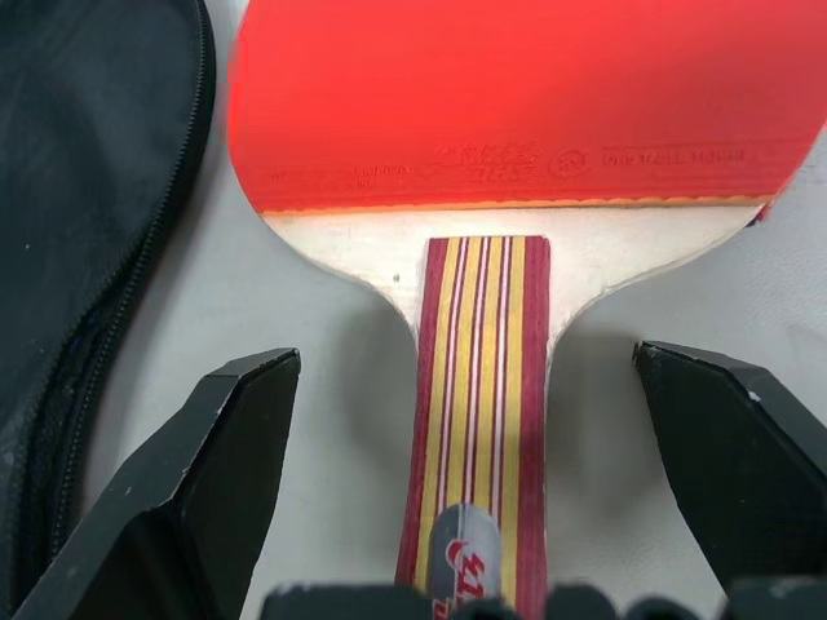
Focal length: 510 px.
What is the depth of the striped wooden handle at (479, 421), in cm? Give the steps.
Real size ≈ 2.3 cm
Edge pixels: (416, 416), (543, 428)
Size in pixels = √((543 − 416)² + (428 − 416)²) = 128 px
Depth = focal length × real size / size in pixels = 510 × 2.3 / 128 = 9.2 cm
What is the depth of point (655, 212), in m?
0.10
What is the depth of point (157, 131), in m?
0.14
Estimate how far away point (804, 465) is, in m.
0.06
